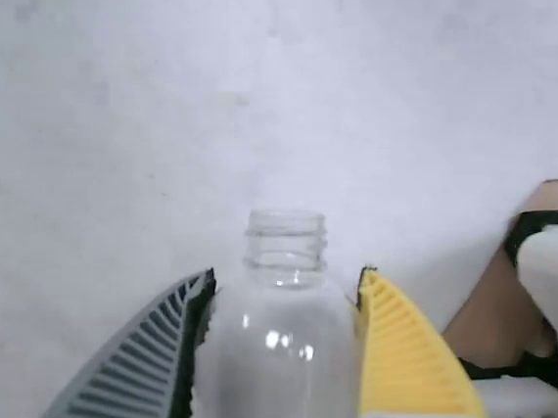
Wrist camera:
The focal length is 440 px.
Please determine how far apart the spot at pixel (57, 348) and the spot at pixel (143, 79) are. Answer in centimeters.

8.6 centimeters or so.

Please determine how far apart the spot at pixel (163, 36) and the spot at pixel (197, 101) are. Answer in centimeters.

2.0 centimeters or so.

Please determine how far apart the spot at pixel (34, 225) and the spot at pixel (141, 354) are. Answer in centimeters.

6.3 centimeters or so.

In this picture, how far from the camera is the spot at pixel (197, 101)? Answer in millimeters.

It's about 132 millimeters away.

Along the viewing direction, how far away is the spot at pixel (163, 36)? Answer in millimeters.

The spot at pixel (163, 36) sits about 129 millimeters away.

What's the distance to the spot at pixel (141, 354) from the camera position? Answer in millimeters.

The spot at pixel (141, 354) sits about 95 millimeters away.

